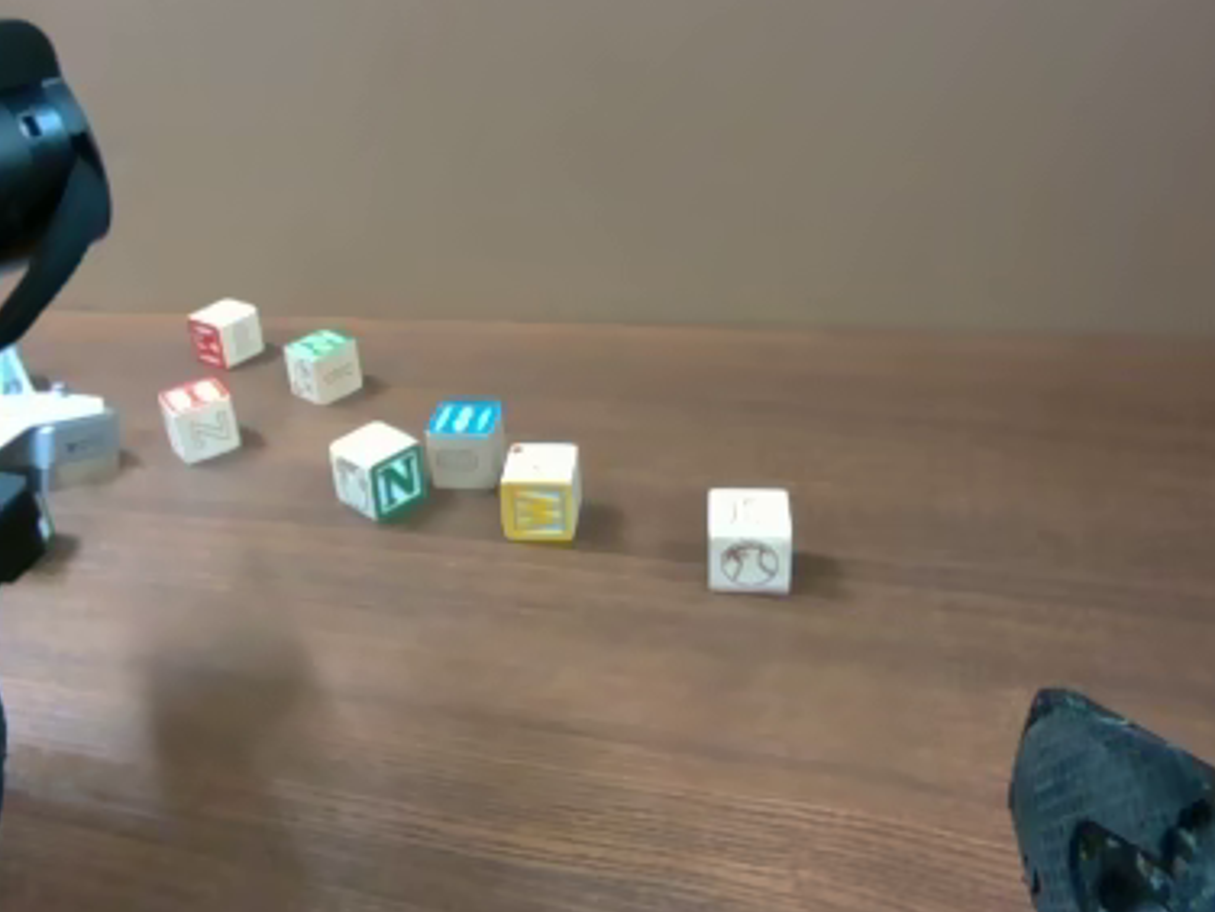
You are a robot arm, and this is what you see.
Ignore everything else; how wide is the pale cube near <748, 512>? Answer: 3.0cm
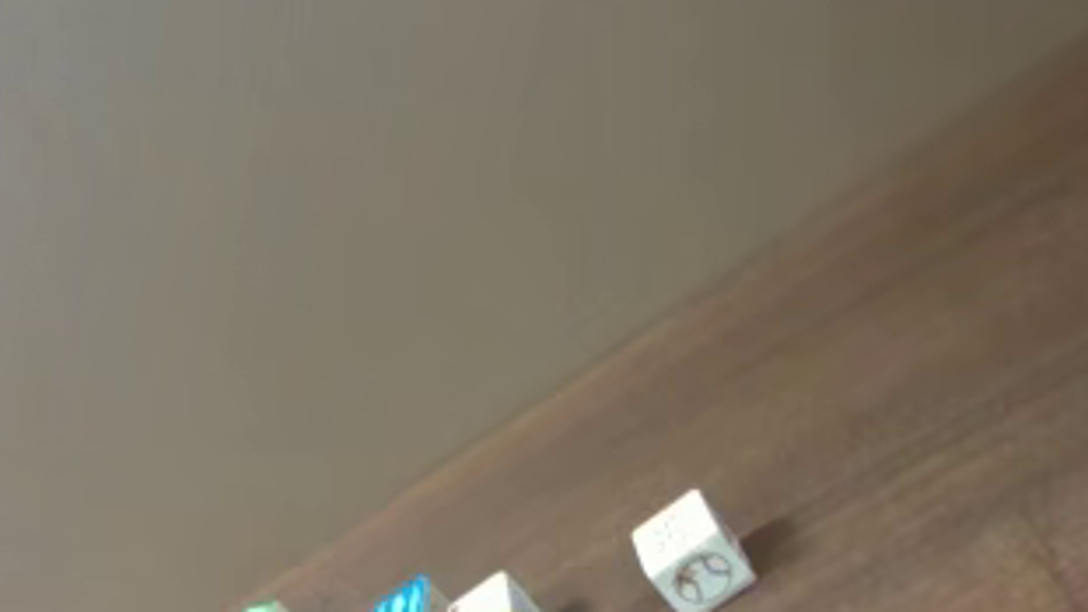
Ignore everything else; how wide is the white cube near <683, 543>? Answer: 3.2cm
